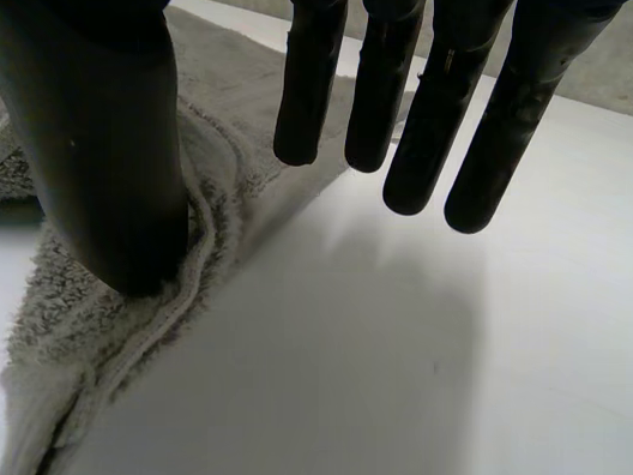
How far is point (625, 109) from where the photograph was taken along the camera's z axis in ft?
1.922

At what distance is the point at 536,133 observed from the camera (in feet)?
1.569

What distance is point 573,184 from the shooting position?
402 mm

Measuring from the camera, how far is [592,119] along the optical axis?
1.795 feet

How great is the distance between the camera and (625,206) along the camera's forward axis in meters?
0.388

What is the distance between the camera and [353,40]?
2.052 feet

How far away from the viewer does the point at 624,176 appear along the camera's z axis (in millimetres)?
435

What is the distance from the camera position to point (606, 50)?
56.4 cm

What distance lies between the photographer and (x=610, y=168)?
444 millimetres
